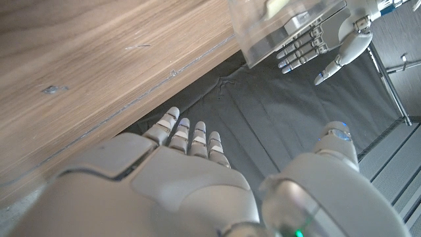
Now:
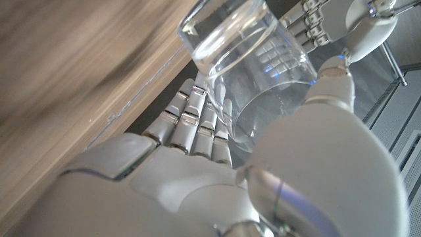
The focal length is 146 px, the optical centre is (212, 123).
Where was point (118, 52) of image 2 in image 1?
[205, 20]
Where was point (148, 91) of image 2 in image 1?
[191, 70]
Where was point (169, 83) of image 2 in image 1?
[200, 77]
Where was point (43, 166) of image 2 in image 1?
[141, 78]
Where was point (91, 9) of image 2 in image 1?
out of view
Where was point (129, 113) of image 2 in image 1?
[174, 82]
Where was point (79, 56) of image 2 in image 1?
[198, 12]
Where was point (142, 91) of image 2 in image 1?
[190, 65]
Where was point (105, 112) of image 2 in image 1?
[174, 63]
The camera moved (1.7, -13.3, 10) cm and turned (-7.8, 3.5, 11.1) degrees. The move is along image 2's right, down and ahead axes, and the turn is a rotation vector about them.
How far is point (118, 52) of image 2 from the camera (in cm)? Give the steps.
Match in image 1: (205, 20)
Lens distortion: small, but non-square pixels can throw off triangulation
Depth ≈ 12.0 cm
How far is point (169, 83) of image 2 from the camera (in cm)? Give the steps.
Match in image 1: (200, 77)
Lens distortion: small
With the camera's turn undone = (200, 77) rotated by (7.8, -3.5, -11.1) degrees = (179, 58)
Parallax in y = 58 - 83 = -25 px
Pixels from centre = 58 - 123 = -65 px
Depth = (focal length * move down - pixels from centre * move ahead) / parallax = (146 * (-13.3) - (-65) * 10) / (-25) = (-1941.8 - (-650)) / (-25) = -1291.8 / (-25) = 51.7 cm
